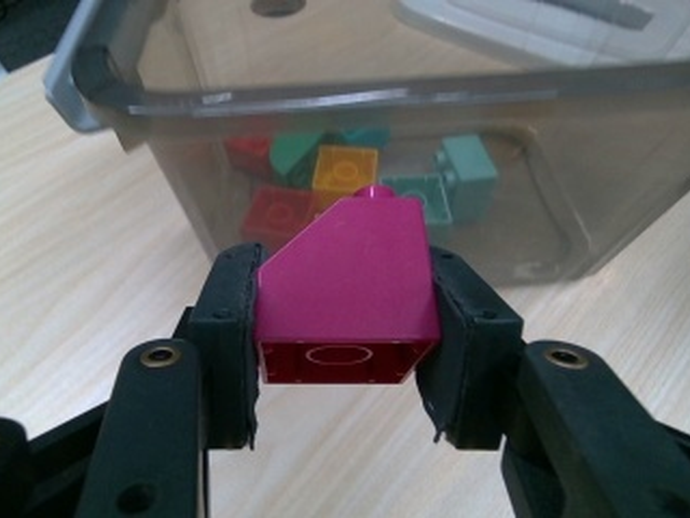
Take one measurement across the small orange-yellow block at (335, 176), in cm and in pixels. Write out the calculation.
Real size ≈ 2.0 cm
Opposite edges: (313, 176), (376, 176)
Size in pixels = 376 - 313 = 63 px
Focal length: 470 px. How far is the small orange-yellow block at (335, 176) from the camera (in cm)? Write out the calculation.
Depth = focal length * real size / size in pixels = 470 * 2.0 / 63 = 14.9 cm
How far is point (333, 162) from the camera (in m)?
0.15
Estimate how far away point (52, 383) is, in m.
0.22
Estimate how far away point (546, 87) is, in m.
0.12
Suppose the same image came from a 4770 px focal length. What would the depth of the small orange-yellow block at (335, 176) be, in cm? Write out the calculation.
Depth = focal length * real size / size in pixels = 4770 * 2.0 / 63 = 151.4 cm
